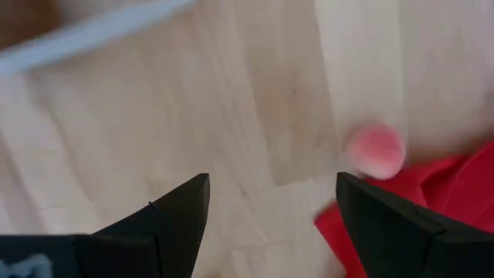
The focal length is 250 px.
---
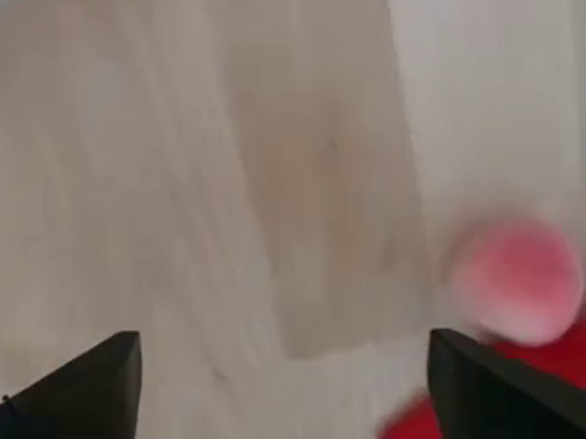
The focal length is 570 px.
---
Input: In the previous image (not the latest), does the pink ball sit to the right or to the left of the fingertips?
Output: right
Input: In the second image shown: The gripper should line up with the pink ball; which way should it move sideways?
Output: right
